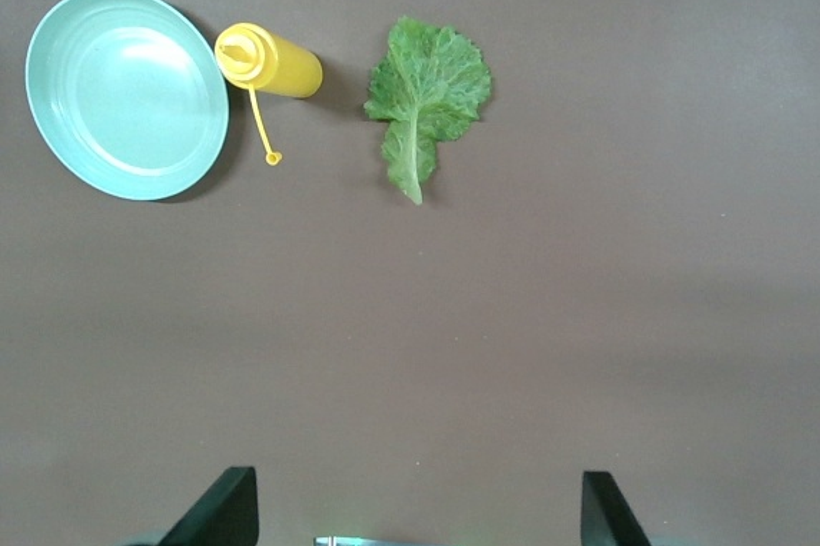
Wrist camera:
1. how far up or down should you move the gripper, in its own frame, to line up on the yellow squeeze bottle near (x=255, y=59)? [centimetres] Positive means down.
-19.6
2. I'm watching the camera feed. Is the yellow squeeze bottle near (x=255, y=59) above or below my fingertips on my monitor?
Above.
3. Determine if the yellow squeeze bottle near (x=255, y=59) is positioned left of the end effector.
Yes.
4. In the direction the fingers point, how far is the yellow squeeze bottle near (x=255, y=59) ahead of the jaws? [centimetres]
27.2
